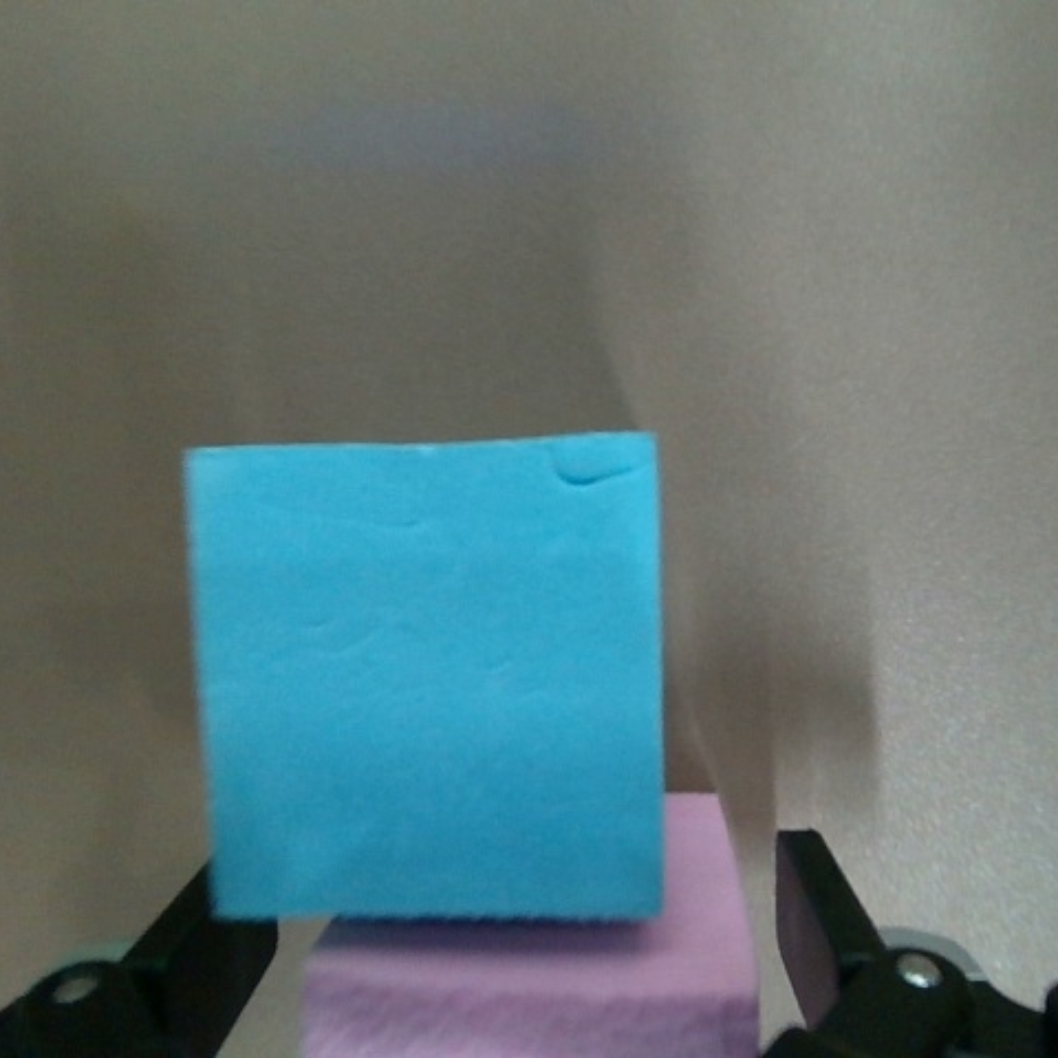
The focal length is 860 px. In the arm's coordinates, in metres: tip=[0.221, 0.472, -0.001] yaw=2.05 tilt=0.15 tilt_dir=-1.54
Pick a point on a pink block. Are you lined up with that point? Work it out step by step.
Pink block: at (523, 970)
Spot straight below the gripper: (526, 843)
Gap right in the image ≈ 0.009 m
Gap up in the image ≈ 0.005 m (measured in the arm's xy plane; from this camera angle, the point appears below the landing spot)
Image right, in the arm's axes = (cos(yaw), sin(yaw)) = (cos(2.05), sin(2.05)) = (-0.461, 0.887)
Image up, in the arm's axes = (-sin(yaw), cos(yaw)) = (-0.887, -0.461)
Move = gap right * image right + gap up * image up = 0.009 * (-0.461, 0.887) + 0.005 * (-0.887, -0.461) = (-0.009, 0.006) m
New position = tip + move = (0.221, 0.472) + (-0.009, 0.006) = (0.212, 0.478) m
Length of the move = sqrt((-0.009)^2 + 0.006^2) = 0.011 m
Lined up (within 0.02 m)? 0.011 < 0.02, so yes
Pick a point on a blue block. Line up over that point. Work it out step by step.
Blue block: at (424, 675)
Spot straight below the gripper: (526, 843)
Gap right in the image ≈ -0.002 m
Gap up in the image ≈ 0.045 m
Image right, in the arm's axes = (cos(yaw), sin(yaw)) = (cos(2.05), sin(2.05)) = (-0.461, 0.887)
Image up, in the arm's axes = (-sin(yaw), cos(yaw)) = (-0.887, -0.461)
Move = gap right * image right + gap up * image up = -0.002 * (-0.461, 0.887) + 0.045 * (-0.887, -0.461) = (-0.039, -0.023) m
New position = tip + move = (0.221, 0.472) + (-0.039, -0.023) = (0.182, 0.449) m
Length of the move = sqrt((-0.039)^2 + (-0.023)^2) = 0.045 m
Lined up already (within 0.02 m)? 0.045 >= 0.02, so no
